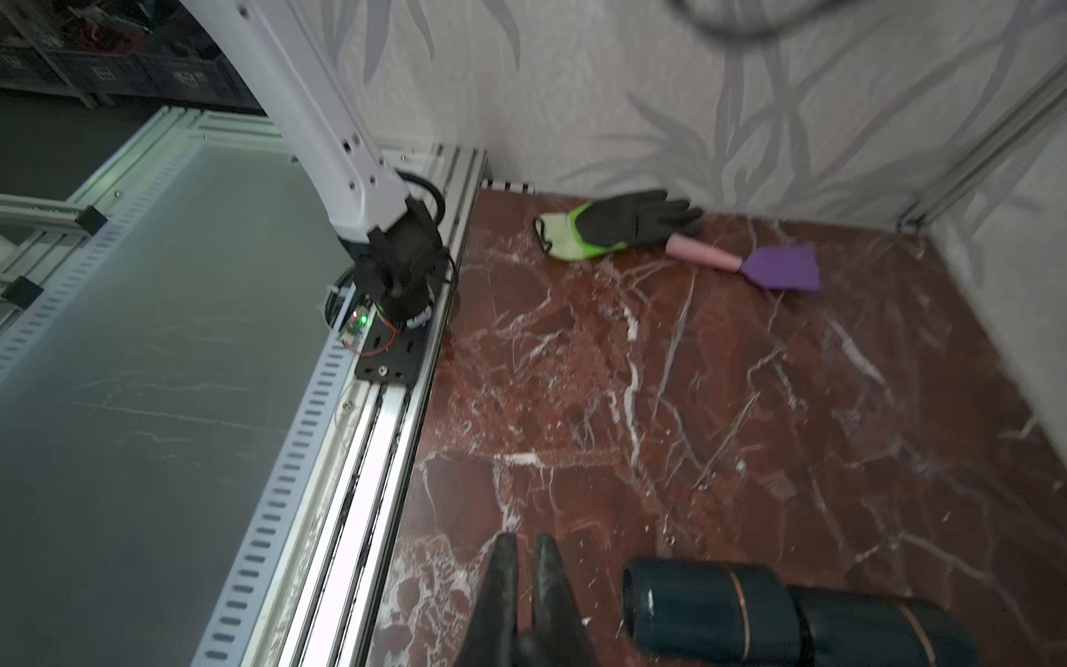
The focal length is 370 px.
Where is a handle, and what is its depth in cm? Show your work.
Position in the image: (683, 248)
Endpoints: (667, 242), (740, 266)
Span in the image = sqrt((740 - 667)^2 + (266 - 242)^2) = 77 px
True span: about 10.6 cm
Distance from the camera = focal length * true span / span in the image = 370 * 10.6 / 77 = 50.9 cm
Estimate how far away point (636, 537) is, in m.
0.36
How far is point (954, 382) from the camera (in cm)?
45.1
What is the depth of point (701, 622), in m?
0.28
